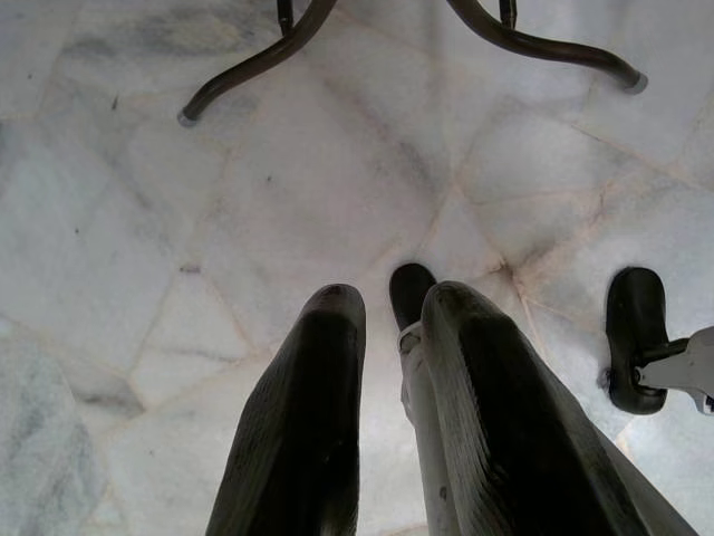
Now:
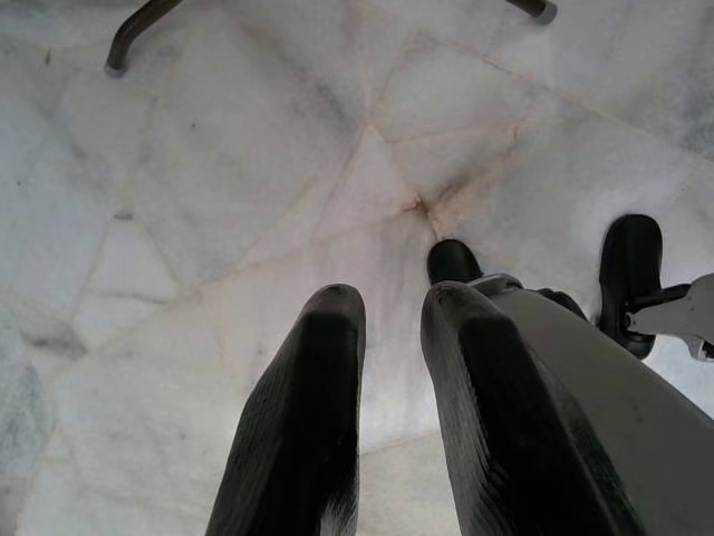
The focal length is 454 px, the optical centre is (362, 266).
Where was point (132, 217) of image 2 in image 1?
[199, 270]
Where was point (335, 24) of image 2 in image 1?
[420, 83]
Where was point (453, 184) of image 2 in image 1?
[539, 248]
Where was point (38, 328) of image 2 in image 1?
[91, 384]
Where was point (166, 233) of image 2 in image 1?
[236, 289]
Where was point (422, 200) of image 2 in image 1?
[507, 263]
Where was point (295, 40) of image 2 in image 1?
[378, 98]
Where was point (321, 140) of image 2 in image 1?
[404, 199]
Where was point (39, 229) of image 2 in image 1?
[97, 280]
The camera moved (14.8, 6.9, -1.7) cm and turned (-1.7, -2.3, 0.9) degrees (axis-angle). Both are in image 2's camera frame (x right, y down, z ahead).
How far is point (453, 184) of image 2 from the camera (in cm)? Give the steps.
In image 1: (539, 248)
Lens distortion: small
Corrected for the turn = (539, 248) rotated by (1.7, 2.3, -0.9) degrees = (560, 231)
Parallax in x = 560 - 453 = 107 px
Pixels from centre = 560 - 362 = 198 px
Depth = (focal length × move right - pixels from centre × move ahead) / parallax = (454 × 14.8 - 198 × (-1.7)) / 107 = (6719.2 - (-336.6)) / 107 = 7055.8 / 107 = 65.9 cm
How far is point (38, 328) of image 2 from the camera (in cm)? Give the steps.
In image 1: (91, 384)
Lens distortion: small
Corrected for the turn = (91, 384) rotated by (1.7, 2.3, -0.9) degrees = (119, 371)
Parallax in x = 119 - 38 = 81 px
Pixels from centre = 119 - 362 = -243 px
Depth = (focal length × move right - pixels from centre × move ahead) / parallax = (454 × 14.8 - (-243) × (-1.7)) / 81 = (6719.2 - 413.1) / 81 = 6306.1 / 81 = 77.9 cm
